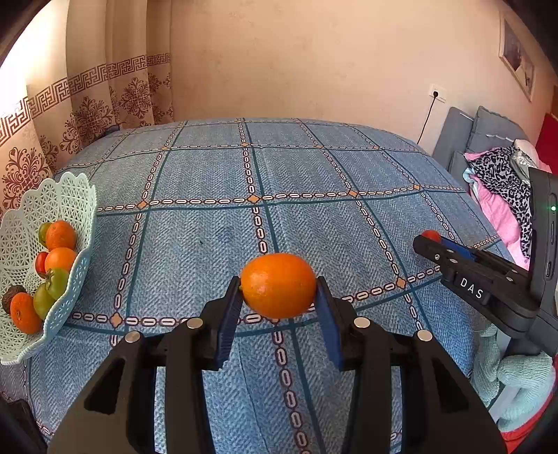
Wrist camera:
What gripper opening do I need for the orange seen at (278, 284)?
approx. 0.039 m
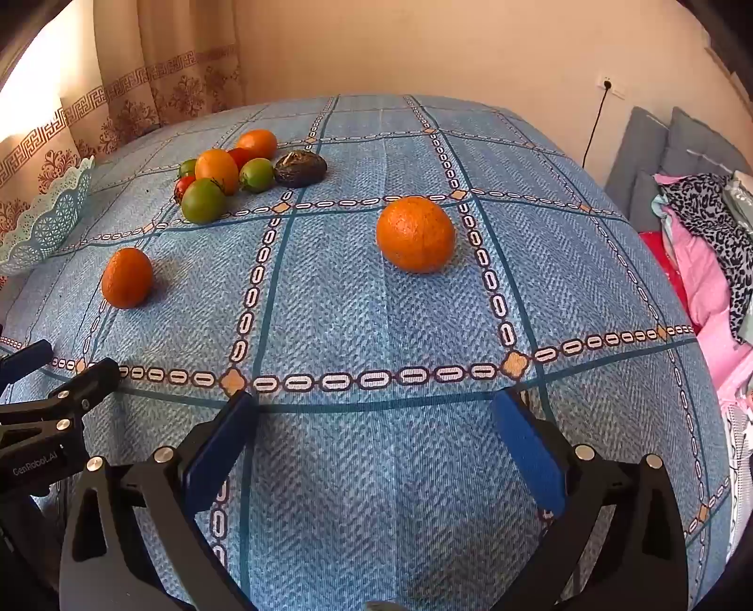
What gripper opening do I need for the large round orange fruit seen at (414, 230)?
approx. 0.037 m
